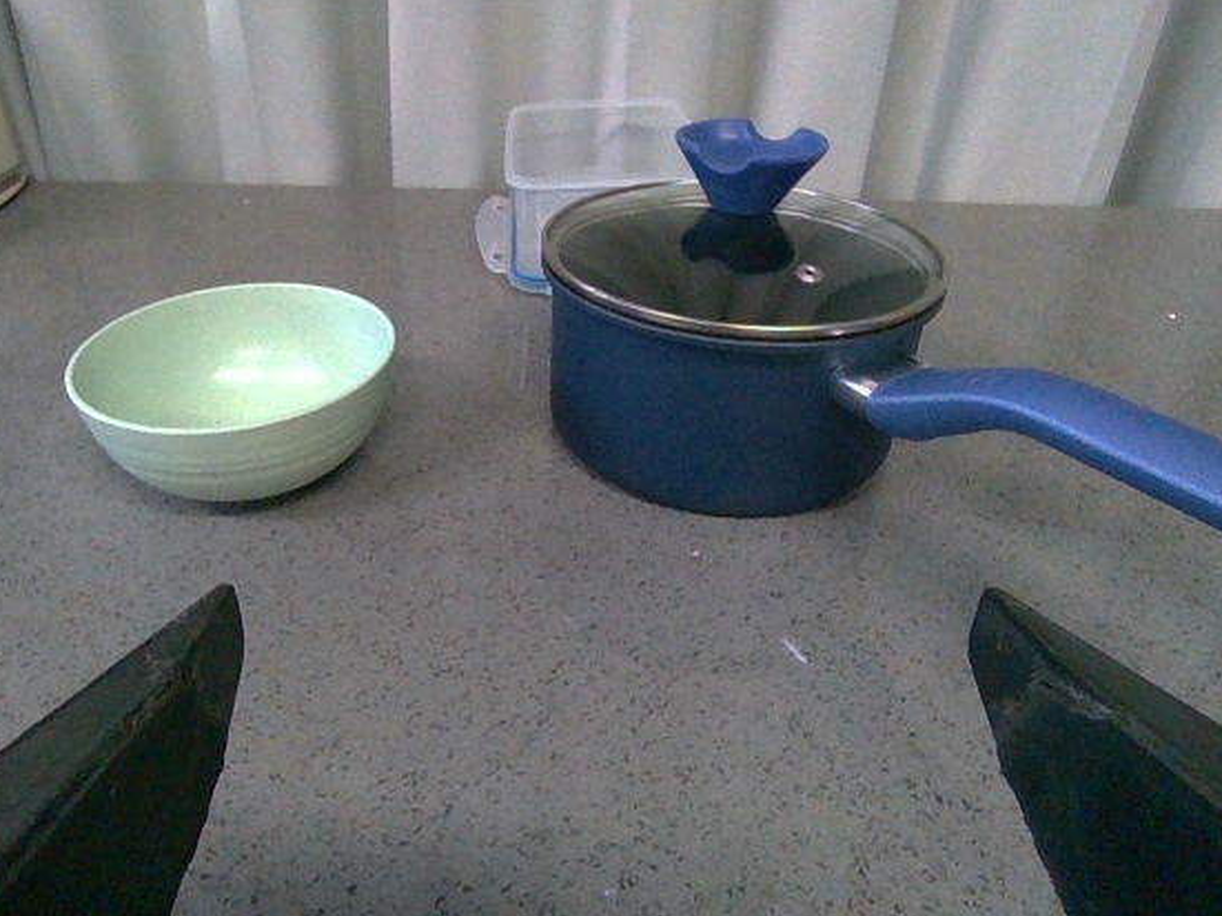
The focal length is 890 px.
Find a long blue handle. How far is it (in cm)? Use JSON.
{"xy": [1125, 440], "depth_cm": 24.7}
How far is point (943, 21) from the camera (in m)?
0.67
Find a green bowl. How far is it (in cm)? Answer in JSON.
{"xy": [238, 391], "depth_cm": 43.3}
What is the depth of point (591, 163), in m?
0.74
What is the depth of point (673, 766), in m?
0.27
